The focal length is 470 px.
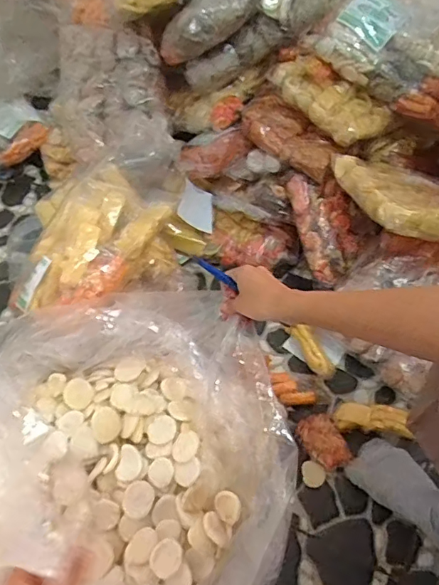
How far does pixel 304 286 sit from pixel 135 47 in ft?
1.809

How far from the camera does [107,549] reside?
54.6 centimetres

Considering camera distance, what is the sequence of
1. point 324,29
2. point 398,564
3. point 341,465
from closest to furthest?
point 398,564 < point 341,465 < point 324,29

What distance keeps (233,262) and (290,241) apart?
115 mm

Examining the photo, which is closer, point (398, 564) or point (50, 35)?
point (398, 564)

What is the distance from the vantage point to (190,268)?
909mm

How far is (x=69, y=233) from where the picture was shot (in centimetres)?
73.2

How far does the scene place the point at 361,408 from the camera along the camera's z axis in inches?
27.49

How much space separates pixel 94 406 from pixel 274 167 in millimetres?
495

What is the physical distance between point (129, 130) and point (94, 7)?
346 millimetres

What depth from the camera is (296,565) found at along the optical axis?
2.090ft

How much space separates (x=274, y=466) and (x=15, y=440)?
281mm

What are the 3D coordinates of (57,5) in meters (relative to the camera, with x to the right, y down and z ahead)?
(-0.314, -0.558, 0.893)

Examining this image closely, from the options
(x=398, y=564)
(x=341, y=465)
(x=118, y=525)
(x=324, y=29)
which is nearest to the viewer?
(x=118, y=525)

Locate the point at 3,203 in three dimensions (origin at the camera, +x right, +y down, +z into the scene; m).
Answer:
(-0.462, -0.193, 1.028)

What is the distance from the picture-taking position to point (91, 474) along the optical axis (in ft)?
1.884

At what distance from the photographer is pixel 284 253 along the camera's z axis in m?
0.858

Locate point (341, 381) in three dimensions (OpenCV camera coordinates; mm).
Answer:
(194, 141, 761)

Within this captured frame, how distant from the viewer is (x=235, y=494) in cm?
54.7

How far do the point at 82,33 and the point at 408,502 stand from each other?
0.958 metres

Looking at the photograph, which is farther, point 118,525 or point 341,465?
point 341,465

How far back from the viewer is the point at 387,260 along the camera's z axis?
73.5cm

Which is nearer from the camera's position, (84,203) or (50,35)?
(84,203)
